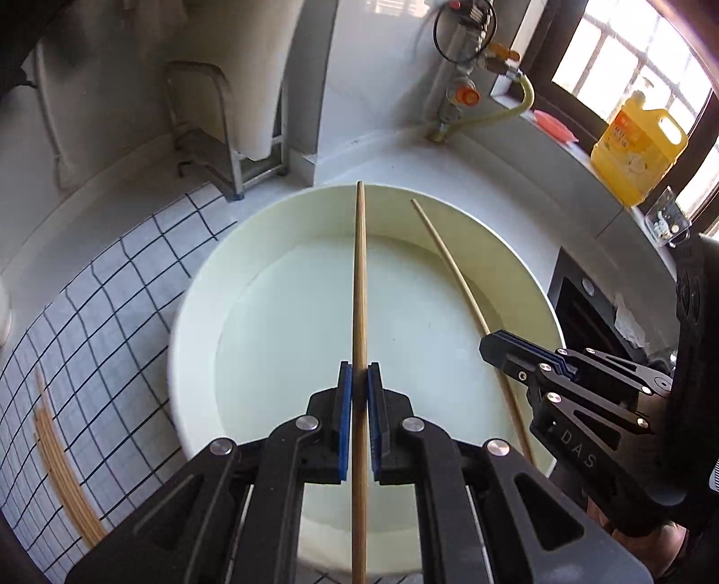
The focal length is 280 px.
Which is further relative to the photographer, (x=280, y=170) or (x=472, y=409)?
(x=280, y=170)

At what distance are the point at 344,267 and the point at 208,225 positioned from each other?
163mm

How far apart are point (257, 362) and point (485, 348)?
0.524 ft

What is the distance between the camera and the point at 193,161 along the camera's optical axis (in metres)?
0.32

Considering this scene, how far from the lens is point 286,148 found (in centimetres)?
30.1

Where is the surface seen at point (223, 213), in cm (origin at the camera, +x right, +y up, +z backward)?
(-15.2, 9.8, -27.1)

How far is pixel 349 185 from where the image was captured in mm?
220

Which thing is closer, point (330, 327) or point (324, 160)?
point (330, 327)

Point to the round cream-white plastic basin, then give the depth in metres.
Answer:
(202, 279), 0.159 metres

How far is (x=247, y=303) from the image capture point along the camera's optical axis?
21.3 cm

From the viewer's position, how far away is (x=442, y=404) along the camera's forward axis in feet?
0.66

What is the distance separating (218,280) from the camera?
0.18 metres

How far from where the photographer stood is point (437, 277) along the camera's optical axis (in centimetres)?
26.2

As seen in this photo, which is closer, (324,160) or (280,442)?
(280,442)

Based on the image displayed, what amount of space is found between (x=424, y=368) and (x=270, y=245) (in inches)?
6.38

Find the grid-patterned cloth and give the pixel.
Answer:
(112, 306)

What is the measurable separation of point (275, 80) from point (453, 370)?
295 millimetres

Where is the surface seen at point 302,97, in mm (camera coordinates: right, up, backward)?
(-63, 229, -242)

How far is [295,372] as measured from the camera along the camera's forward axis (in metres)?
0.20
